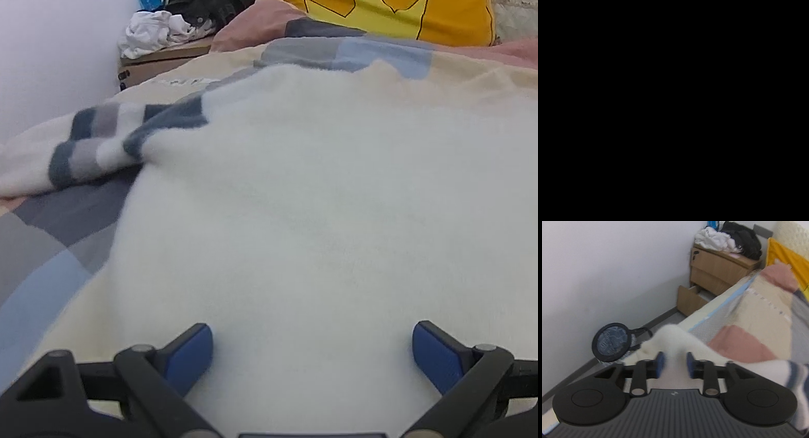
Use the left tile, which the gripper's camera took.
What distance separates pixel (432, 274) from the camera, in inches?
Approx. 7.4in

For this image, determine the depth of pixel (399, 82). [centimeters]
Approx. 44.6cm

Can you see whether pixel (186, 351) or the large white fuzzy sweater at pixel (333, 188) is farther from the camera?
The large white fuzzy sweater at pixel (333, 188)

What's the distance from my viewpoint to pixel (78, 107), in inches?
Approx. 44.4in

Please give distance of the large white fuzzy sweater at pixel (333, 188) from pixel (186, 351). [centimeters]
Approx. 17.8cm

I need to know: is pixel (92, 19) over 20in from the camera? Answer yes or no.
Yes

